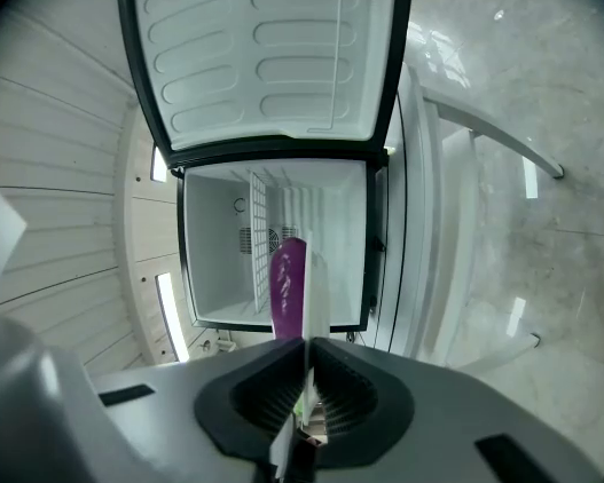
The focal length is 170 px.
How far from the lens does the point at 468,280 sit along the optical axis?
316 mm

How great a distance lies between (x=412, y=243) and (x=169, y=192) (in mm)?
2952

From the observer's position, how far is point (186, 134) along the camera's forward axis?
28.3 centimetres

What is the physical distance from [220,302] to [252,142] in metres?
0.424

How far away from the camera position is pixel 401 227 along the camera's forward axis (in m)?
0.302

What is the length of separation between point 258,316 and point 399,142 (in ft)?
1.676

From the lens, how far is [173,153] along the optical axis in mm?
306

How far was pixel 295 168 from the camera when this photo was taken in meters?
0.399

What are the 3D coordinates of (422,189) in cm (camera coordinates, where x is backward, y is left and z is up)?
(-24.0, -19.2, 8.8)

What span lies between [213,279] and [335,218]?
1.399ft

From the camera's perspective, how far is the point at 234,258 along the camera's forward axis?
57.7 cm

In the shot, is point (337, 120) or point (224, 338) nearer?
point (337, 120)

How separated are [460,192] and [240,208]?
0.657 m

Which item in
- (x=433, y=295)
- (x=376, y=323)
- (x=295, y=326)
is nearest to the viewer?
(x=295, y=326)

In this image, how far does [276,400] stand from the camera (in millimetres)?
70

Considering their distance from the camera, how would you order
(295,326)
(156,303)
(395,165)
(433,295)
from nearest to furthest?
(295,326) → (433,295) → (395,165) → (156,303)

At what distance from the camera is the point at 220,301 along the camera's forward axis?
468 millimetres

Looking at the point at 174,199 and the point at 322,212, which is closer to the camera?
the point at 322,212

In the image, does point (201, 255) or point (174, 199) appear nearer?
point (201, 255)

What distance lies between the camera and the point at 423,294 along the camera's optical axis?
24.2 cm

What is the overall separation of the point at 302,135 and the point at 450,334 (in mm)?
596

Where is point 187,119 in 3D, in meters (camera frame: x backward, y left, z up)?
(-0.264, 0.217, 0.234)

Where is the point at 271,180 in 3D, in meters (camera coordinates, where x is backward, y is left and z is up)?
(-0.477, 0.087, 0.173)
